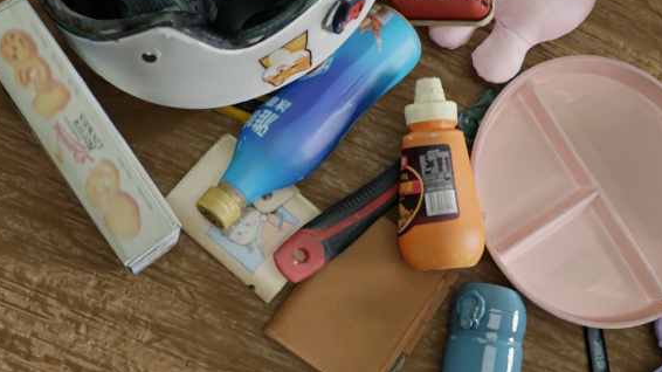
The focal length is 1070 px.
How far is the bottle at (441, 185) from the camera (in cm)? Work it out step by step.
Edges: (434, 76), (434, 271)
Real span parallel to the image plane ≈ 15.0 cm
Span in the image = 271 − 76 = 195 px
Distance = focal length × real span ÷ span in the image = 1070 × 15.0 ÷ 195 = 82.3 cm
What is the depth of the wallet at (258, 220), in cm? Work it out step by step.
Edges: (174, 186), (286, 284)
Real span parallel to the image plane ≈ 11.7 cm
Span in the image = √((286 − 174)² + (284 − 186)²) = 149 px
Distance = focal length × real span ÷ span in the image = 1070 × 11.7 ÷ 149 = 84.0 cm
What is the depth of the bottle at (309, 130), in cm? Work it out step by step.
Edges: (404, 20), (206, 218)
Real span parallel to the image plane ≈ 21.5 cm
Span in the image = √((404 − 206)² + (218 − 20)²) = 280 px
Distance = focal length × real span ÷ span in the image = 1070 × 21.5 ÷ 280 = 82.2 cm
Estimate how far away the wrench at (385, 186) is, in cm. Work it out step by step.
Edges: (276, 268), (497, 91)
Real span parallel to the image plane ≈ 22.7 cm
Span in the image = √((497 − 276)² + (268 − 91)²) = 283 px
Distance = focal length × real span ÷ span in the image = 1070 × 22.7 ÷ 283 = 85.8 cm
